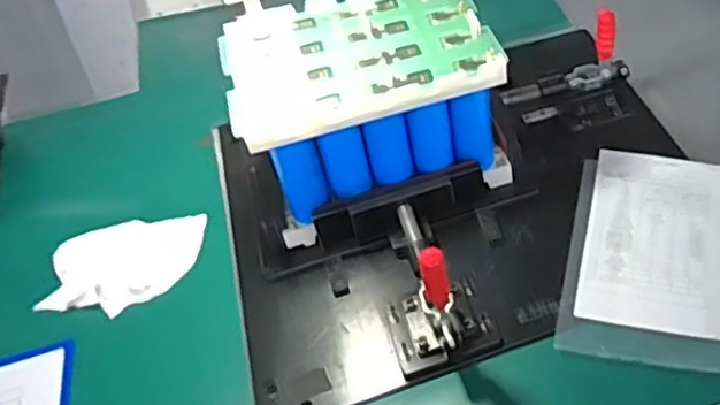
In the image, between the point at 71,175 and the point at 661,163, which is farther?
the point at 71,175

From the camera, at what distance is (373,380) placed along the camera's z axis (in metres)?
0.660

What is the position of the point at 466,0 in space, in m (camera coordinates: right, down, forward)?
(0.106, -0.203, 0.723)

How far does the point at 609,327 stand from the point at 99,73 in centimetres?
157.4

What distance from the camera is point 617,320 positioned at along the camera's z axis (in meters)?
0.645

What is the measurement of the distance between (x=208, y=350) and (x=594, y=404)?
34.1 centimetres

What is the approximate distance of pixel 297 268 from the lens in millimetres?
739

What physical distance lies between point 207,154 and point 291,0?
23.1 centimetres

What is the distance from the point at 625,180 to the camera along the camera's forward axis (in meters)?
0.735

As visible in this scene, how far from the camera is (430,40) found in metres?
0.699

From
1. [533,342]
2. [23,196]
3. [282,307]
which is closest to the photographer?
[533,342]

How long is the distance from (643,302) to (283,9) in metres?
0.450

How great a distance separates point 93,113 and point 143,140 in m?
0.075

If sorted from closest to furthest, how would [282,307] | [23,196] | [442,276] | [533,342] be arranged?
[442,276]
[533,342]
[282,307]
[23,196]

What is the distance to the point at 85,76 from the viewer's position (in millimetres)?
1892

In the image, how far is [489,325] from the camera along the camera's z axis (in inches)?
25.95

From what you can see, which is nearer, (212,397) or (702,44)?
(212,397)

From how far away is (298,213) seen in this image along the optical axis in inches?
29.00

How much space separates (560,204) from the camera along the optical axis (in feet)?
2.409

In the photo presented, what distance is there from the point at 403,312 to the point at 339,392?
0.085 metres

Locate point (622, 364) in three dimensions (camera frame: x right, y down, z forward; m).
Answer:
(0.224, 0.139, 0.618)

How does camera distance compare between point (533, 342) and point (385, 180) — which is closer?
point (533, 342)

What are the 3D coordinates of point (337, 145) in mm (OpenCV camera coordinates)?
(-18, -53, 694)
